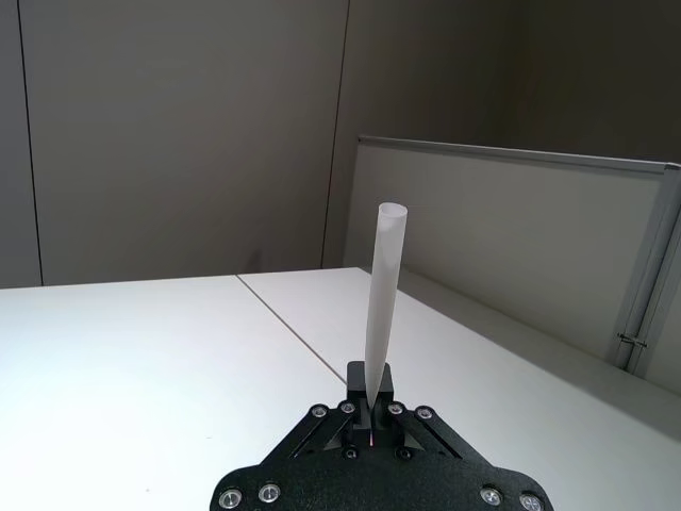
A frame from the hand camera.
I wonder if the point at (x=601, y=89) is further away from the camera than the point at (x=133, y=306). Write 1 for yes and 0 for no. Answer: 1
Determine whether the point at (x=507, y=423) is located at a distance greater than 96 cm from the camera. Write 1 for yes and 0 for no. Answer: 0
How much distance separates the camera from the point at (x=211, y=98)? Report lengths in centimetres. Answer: 113.4
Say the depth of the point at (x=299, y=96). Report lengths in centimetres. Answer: 126.0
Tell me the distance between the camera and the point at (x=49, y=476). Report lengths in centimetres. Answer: 37.6
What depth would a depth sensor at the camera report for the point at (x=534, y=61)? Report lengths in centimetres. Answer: 166.6
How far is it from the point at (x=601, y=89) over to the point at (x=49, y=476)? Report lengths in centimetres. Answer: 180.3
